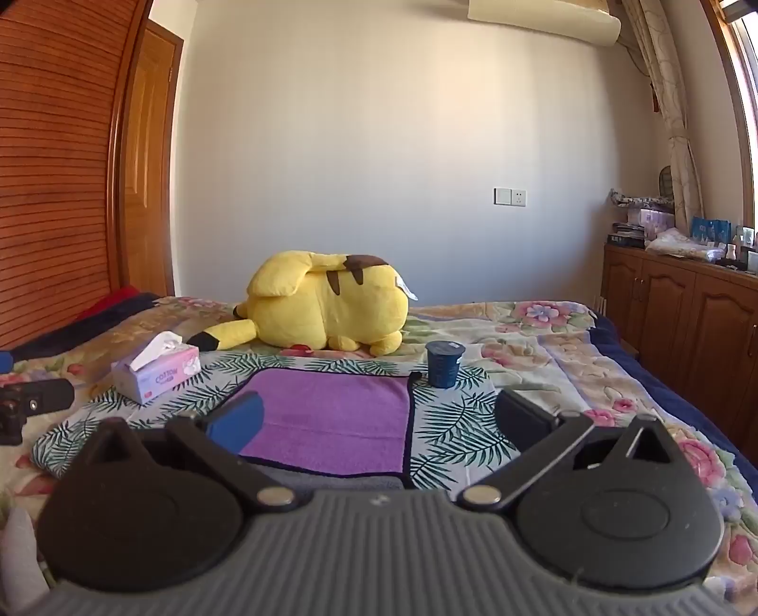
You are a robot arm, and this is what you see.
To reach the dark blue cup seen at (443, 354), the pink tissue box seen at (172, 368) would have to move horizontally in the image, toward the right.
Horizontal move in the image needed to bring the yellow plush toy to the pink tissue box seen at (172, 368): left.
Pushing the yellow plush toy to the pink tissue box seen at (172, 368) moves it, in depth from the camera, closer
